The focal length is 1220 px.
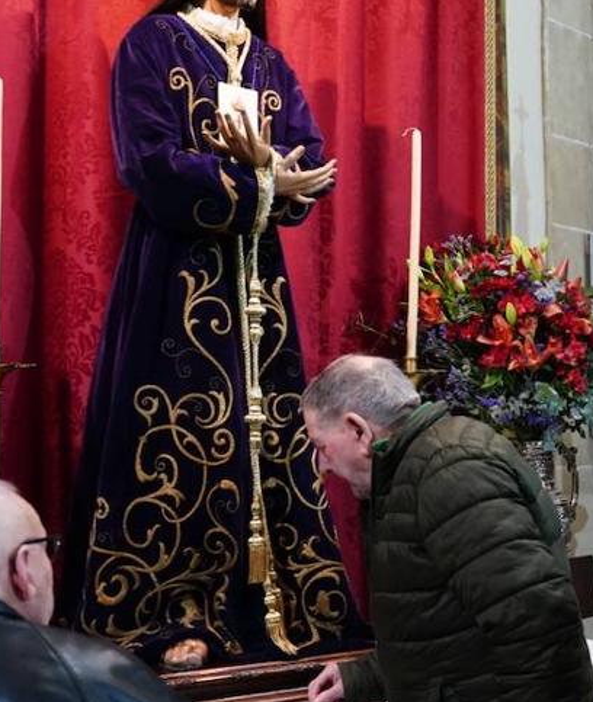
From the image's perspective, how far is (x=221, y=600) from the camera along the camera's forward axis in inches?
114

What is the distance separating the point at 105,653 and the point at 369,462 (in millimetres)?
819

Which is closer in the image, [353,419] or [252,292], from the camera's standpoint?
[353,419]

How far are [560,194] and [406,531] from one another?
285cm

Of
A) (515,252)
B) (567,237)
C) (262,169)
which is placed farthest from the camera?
(567,237)

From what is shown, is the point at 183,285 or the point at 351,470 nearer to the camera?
the point at 351,470

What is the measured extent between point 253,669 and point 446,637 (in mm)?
720

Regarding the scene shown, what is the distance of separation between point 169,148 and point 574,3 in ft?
8.34

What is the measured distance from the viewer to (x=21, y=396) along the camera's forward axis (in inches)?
129

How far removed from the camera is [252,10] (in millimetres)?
3342

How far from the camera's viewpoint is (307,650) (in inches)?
114

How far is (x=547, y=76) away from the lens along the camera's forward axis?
15.4ft

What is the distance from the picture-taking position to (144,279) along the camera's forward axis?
2957mm

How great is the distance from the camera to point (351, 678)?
258 cm

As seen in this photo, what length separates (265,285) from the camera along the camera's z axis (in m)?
3.10

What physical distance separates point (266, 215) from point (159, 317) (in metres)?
0.36

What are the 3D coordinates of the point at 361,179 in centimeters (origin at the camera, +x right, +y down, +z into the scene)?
(21, -56, 400)

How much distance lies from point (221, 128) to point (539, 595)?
1429 millimetres

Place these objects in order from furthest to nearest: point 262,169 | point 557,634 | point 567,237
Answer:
point 567,237 > point 262,169 > point 557,634

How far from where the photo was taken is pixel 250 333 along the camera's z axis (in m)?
3.00

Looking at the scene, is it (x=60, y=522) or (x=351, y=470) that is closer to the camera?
(x=351, y=470)

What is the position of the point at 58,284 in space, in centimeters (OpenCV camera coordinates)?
(-64, -18, 329)

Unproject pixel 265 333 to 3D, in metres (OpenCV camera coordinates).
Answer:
(-0.08, -0.04, 3.09)
